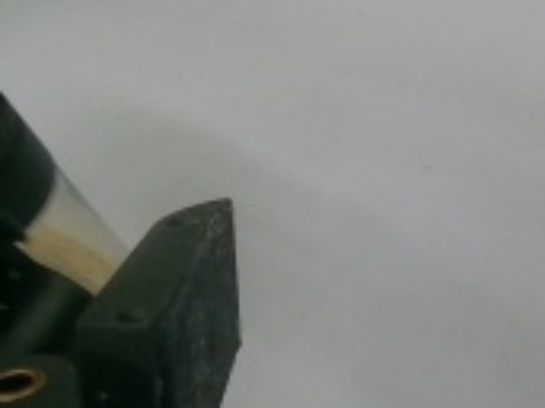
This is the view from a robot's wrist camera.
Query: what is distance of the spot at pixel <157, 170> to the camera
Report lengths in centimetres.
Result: 24.7 cm
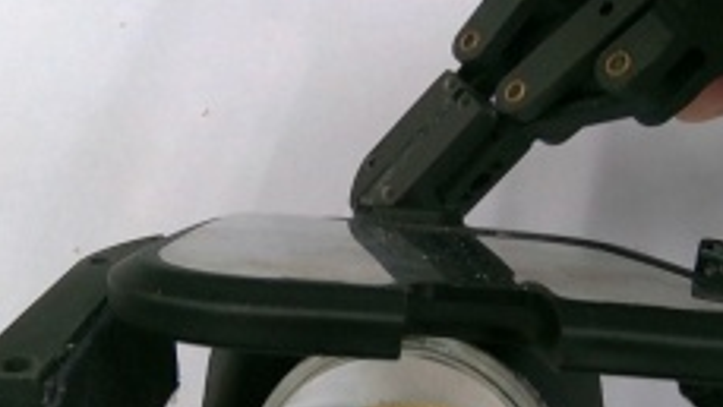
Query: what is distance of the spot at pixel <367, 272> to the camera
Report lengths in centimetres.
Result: 7.3 cm
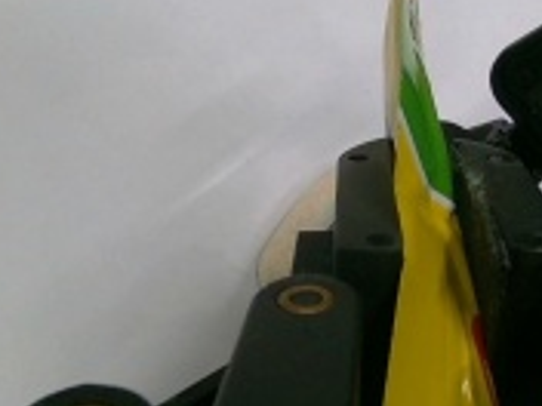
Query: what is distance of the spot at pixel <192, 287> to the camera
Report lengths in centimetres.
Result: 26.9 cm
